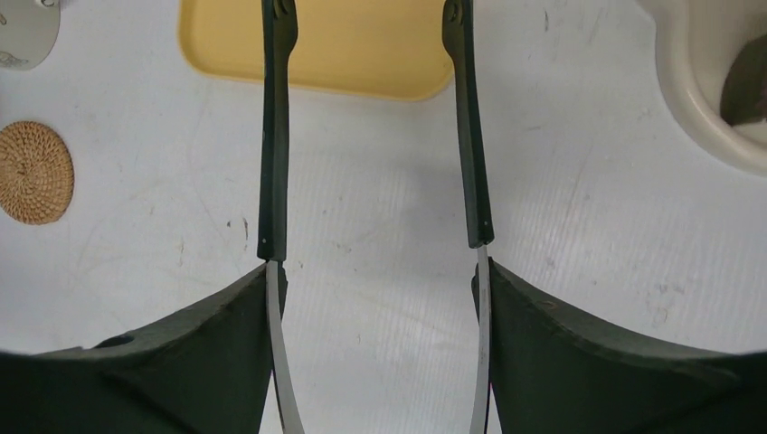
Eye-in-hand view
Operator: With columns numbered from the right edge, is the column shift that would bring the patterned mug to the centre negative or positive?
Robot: negative
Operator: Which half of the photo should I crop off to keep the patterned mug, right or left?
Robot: right
